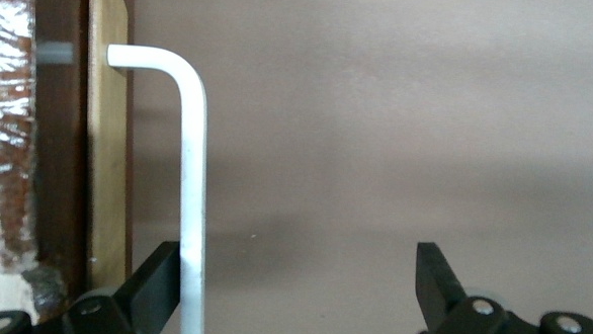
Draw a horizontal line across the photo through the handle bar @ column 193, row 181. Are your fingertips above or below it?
Below
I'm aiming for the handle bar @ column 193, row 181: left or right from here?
Left
